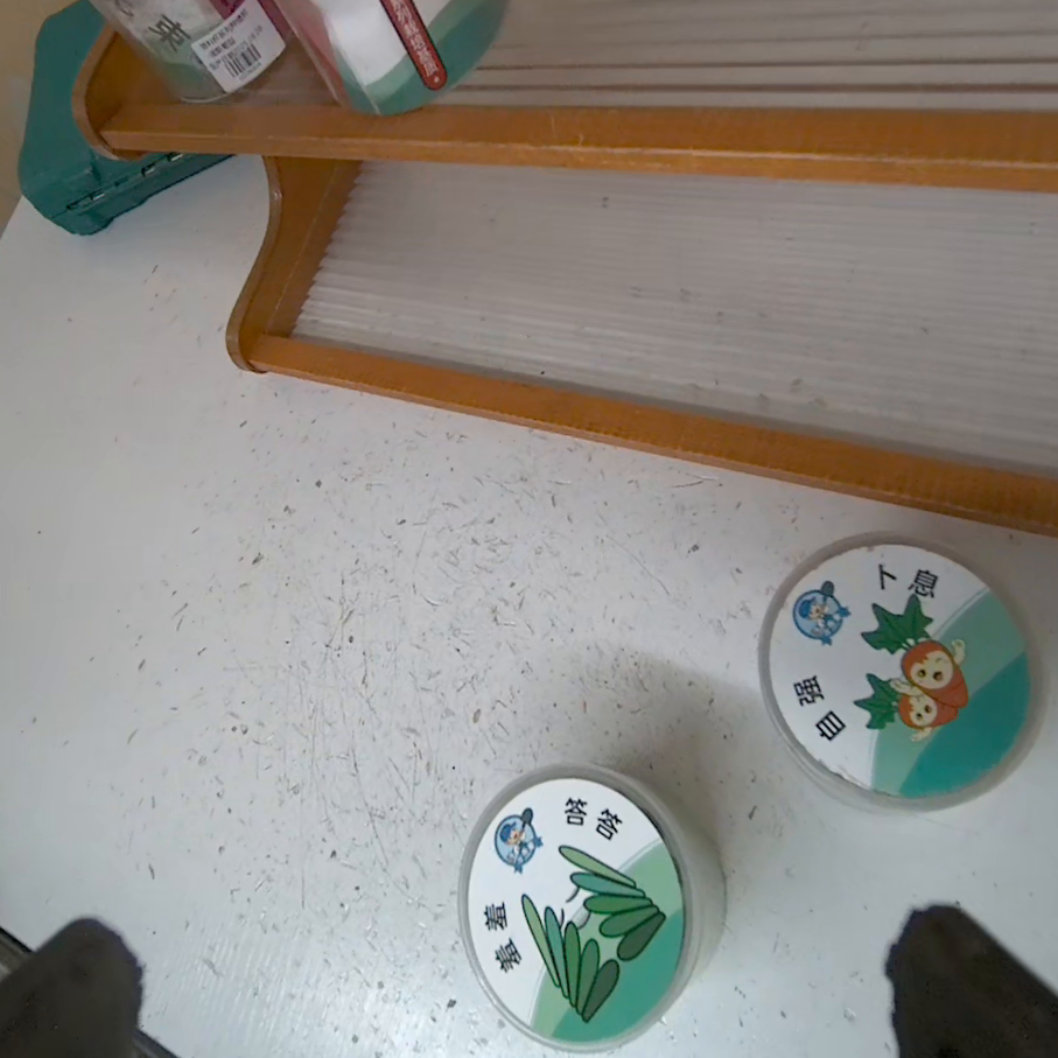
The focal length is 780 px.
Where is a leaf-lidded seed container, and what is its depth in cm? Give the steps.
Pixel: (590, 877)
Endpoints: (489, 995), (674, 810)
Apparent size = √((674 − 489)² + (995 − 810)²) = 262 px
True size ≈ 8.5 cm
Distance from the camera = focal length × true size / apparent size = 780 × 8.5 / 262 = 25.3 cm
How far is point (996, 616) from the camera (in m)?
0.242
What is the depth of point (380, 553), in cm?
43.7
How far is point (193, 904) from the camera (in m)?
0.412
